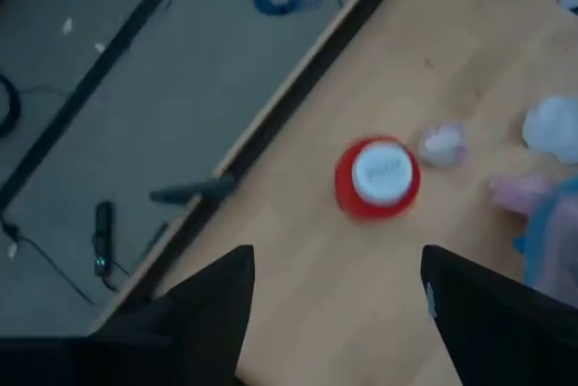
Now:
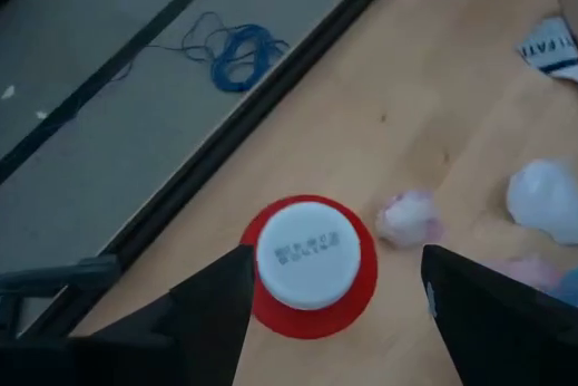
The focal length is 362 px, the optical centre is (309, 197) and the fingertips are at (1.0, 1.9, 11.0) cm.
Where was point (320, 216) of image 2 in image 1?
[390, 152]
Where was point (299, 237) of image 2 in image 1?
[379, 163]
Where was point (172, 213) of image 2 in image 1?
[268, 141]
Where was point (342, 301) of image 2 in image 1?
[399, 200]
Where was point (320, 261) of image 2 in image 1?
[389, 178]
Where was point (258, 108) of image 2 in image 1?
[327, 60]
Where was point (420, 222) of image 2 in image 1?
[452, 148]
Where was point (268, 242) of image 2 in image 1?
[362, 166]
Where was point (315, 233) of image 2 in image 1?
[387, 161]
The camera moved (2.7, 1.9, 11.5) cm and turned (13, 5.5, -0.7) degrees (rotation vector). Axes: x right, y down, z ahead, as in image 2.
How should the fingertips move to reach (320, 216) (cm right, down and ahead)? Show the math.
In image 1: (390, 152)
Lens distortion: small
Corrected for the turn = (390, 152) rotated by (-13, -5.5, 0.7) degrees = (354, 235)
Disparity in x = 354 - 320 = 34 px
Pixels from centre = 354 - 309 = 45 px
Depth = (focal length * move right - pixels from centre * move ahead) / disparity = (362 * 2.7 - 45 * 11.5) / 34 = (977.4 - 517.5) / 34 = 459.9 / 34 = 13.5 cm
Right of the camera = (x - centre x) * depth / focal length = (320 - 309) * 13.5 / 362 = 0.4 cm
Down from the camera = (y - centre y) * depth / focal length = (216 - 197) * 13.5 / 362 = 0.7 cm
From the fingertips = (right, down, depth) - fingertips = (0.4, 0.7, 13.5) - (1.0, 1.9, 11.0) = (-0.6, -1.2, 2.5) cm
Would the fingertips close on that exact spot? no
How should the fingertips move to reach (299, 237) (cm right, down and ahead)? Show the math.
In image 1: (379, 163)
Lens distortion: small
Corrected for the turn = (379, 163) rotated by (-13, -5.5, 0.7) degrees = (344, 246)
Disparity in x = 344 - 299 = 45 px
Pixels from centre = 344 - 309 = 35 px
Depth = (focal length * move right - pixels from centre * move ahead) / disparity = (362 * 2.7 - 35 * 11.5) / 45 = (977.4 - 402.5) / 45 = 574.9 / 45 = 12.8 cm
Right of the camera = (x - centre x) * depth / focal length = (299 - 309) * 12.8 / 362 = -0.4 cm
Down from the camera = (y - centre y) * depth / focal length = (237 - 197) * 12.8 / 362 = 1.4 cm
From the fingertips = (right, down, depth) - fingertips = (-0.4, 1.4, 12.8) - (1.0, 1.9, 11.0) = (-1.4, -0.5, 1.8) cm
Would the fingertips close on that exact spot? no
